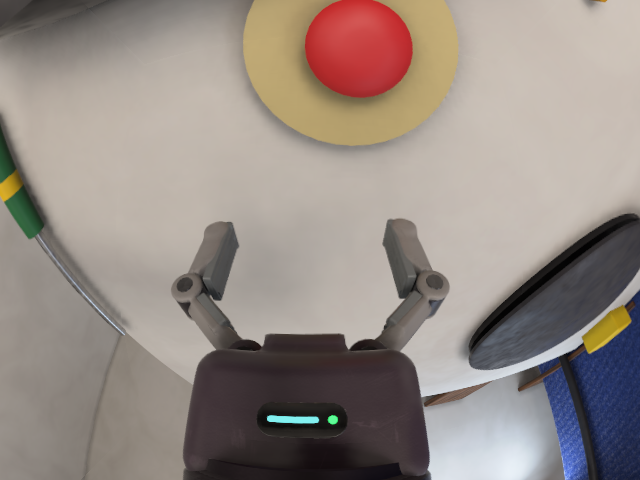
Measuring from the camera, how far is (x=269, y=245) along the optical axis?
26.4 cm

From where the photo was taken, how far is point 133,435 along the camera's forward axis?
1305 mm

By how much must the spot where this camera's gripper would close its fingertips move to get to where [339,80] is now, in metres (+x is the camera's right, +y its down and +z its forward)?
(0.015, -0.081, 0.001)

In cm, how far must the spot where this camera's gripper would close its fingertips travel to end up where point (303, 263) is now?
16.7

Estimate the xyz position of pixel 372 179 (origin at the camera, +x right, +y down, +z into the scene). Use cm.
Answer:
(4.4, -5.1, 21.2)

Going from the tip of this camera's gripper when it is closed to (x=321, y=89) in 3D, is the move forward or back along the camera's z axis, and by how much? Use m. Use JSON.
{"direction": "forward", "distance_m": 0.023}

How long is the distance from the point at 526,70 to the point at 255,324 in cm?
45.7

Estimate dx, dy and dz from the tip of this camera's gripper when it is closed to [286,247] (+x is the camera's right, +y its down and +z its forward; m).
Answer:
(-0.030, 0.012, 0.146)

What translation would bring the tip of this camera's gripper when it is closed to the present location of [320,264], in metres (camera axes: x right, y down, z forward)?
(0.005, 0.031, 0.165)

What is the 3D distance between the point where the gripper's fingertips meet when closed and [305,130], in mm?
81

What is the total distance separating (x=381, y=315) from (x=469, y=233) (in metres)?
0.180

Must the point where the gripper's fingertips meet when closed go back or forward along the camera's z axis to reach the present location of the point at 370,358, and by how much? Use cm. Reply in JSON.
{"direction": "back", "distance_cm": 6.4}

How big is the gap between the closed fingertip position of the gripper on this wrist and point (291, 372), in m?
0.075

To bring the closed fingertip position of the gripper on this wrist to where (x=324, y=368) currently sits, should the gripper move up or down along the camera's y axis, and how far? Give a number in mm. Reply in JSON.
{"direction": "down", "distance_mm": 33}

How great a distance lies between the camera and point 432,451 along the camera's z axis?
1334mm

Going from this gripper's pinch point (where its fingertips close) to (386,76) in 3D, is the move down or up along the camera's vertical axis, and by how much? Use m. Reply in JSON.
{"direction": "up", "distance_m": 0.084}

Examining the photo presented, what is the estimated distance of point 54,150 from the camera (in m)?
0.162

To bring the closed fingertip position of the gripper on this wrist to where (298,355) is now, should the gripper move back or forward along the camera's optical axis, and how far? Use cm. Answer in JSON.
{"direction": "back", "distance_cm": 6.1}

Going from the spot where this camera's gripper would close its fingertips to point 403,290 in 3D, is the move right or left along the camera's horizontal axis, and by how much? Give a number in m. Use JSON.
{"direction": "right", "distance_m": 0.037}

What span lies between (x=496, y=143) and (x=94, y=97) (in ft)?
1.166
